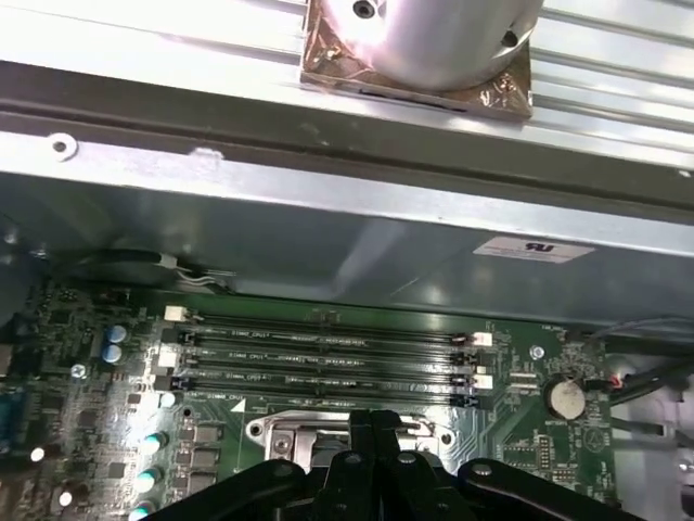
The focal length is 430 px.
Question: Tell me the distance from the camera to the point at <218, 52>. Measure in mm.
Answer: 272 mm

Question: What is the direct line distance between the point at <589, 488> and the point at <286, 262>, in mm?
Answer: 200 mm

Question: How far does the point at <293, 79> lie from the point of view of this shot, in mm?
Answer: 276 mm

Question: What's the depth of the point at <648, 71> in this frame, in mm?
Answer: 328 mm

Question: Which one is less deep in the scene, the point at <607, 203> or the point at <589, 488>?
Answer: the point at <607, 203>

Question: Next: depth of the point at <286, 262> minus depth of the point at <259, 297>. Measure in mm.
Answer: -54 mm

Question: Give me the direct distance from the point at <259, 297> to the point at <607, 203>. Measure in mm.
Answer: 163 mm

